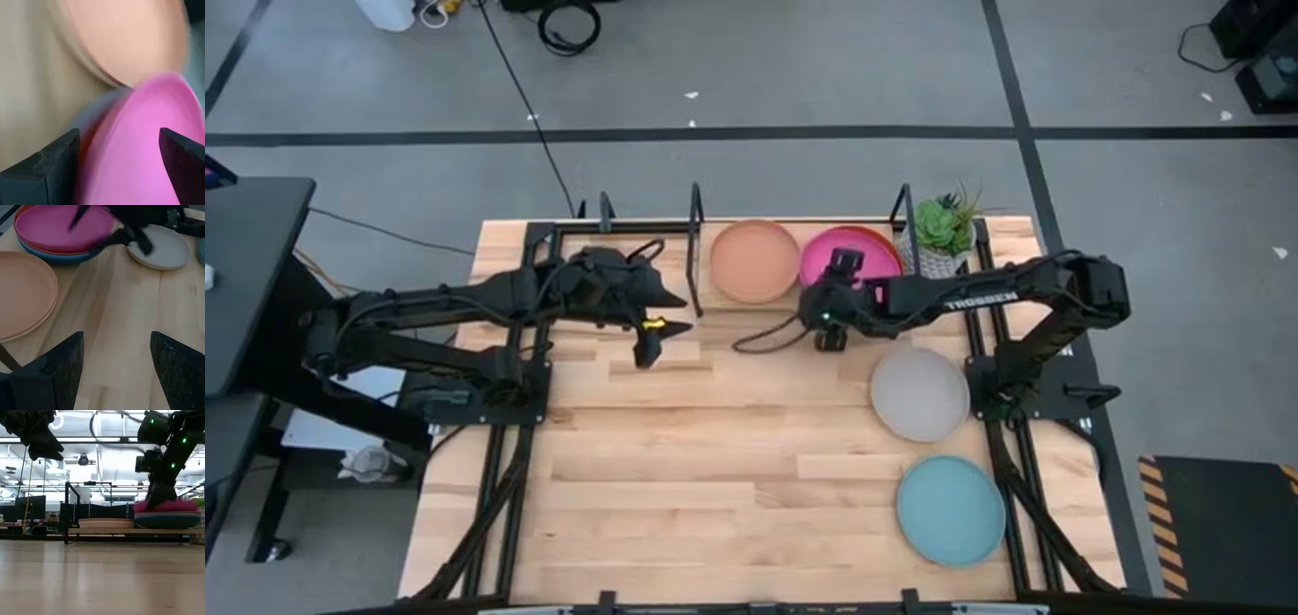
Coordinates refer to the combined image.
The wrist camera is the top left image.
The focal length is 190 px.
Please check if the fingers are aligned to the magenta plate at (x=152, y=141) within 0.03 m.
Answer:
Nope
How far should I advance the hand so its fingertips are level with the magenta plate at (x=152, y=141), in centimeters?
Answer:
5.8 cm
